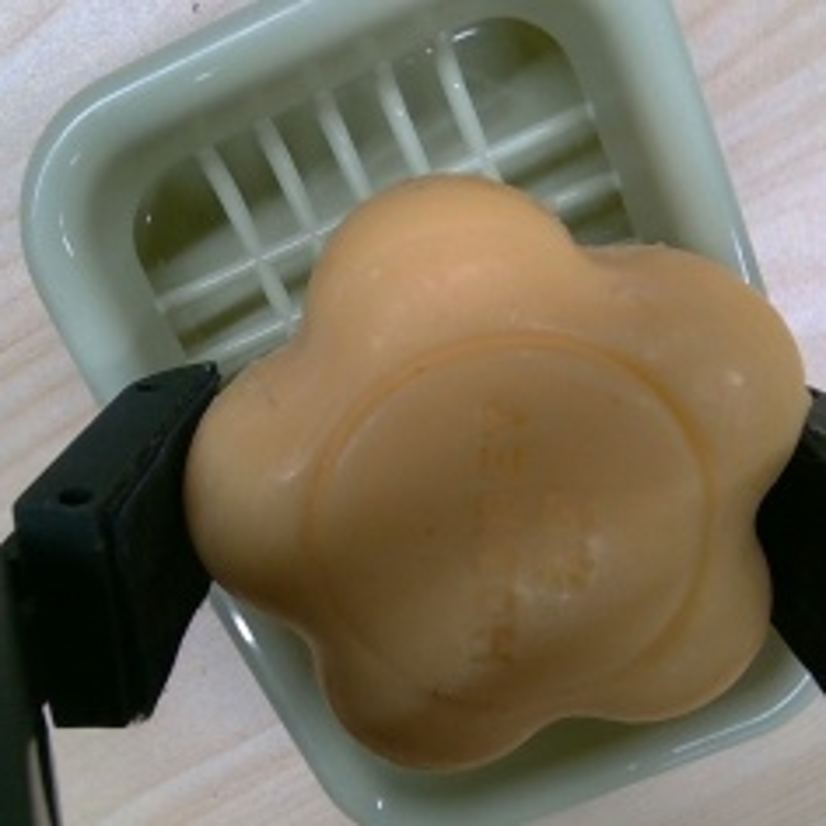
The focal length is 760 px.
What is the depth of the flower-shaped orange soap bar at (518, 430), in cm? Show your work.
Actual size ≈ 5.8 cm
Opposite edges: (398, 761), (585, 248)
Size in the image = √((585 − 398)² + (761 − 248)²) = 546 px
Depth = focal length × actual size ÷ size in the image = 760 × 5.8 ÷ 546 = 8.1 cm
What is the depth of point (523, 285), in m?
0.072
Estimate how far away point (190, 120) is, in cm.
9.3
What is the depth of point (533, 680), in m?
0.078
